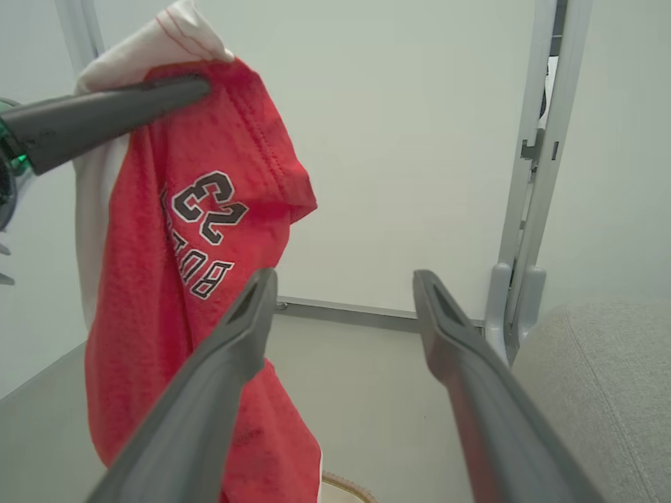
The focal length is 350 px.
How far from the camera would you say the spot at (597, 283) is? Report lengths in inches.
28.1 in
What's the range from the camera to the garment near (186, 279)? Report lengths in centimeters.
15.3 cm
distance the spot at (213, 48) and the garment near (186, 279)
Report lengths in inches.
3.9 in
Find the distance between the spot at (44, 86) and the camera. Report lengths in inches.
26.3 in
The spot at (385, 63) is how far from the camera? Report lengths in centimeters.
66.9 cm
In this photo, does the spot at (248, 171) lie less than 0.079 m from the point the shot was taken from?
no
